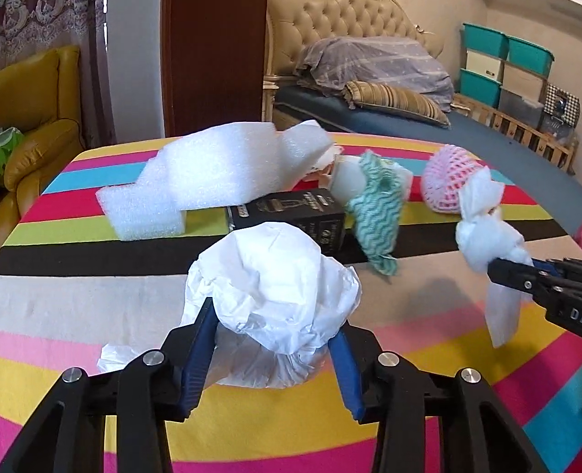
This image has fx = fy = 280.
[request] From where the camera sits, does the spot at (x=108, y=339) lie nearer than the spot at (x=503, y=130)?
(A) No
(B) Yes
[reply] B
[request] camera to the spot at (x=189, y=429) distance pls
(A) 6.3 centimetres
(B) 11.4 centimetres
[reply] B
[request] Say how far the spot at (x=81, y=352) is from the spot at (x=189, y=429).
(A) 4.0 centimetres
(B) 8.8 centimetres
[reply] B
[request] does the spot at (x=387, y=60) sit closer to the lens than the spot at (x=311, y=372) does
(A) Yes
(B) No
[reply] B
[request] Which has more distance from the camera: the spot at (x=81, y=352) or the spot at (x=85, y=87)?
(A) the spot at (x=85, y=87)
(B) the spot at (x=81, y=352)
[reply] A
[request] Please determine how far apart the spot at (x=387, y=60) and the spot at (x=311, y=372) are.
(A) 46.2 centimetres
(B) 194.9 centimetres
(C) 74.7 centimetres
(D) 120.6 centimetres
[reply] B
